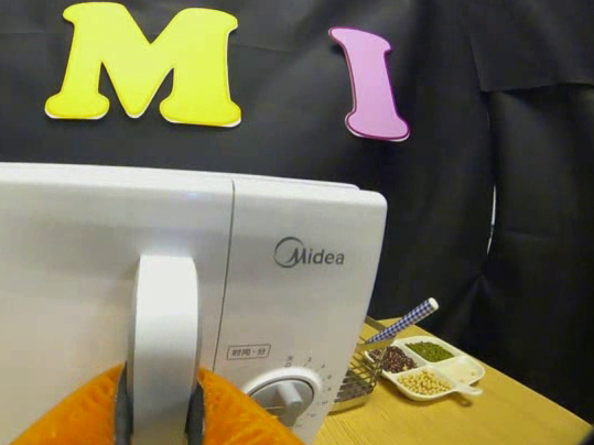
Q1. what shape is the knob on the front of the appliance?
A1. round, with a raised grip bar

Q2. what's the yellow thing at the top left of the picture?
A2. it's a big yellow letter m stuck on the black backdrop.

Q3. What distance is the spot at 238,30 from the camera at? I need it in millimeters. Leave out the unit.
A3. 580

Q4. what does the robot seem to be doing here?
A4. opening or closing the microwave door

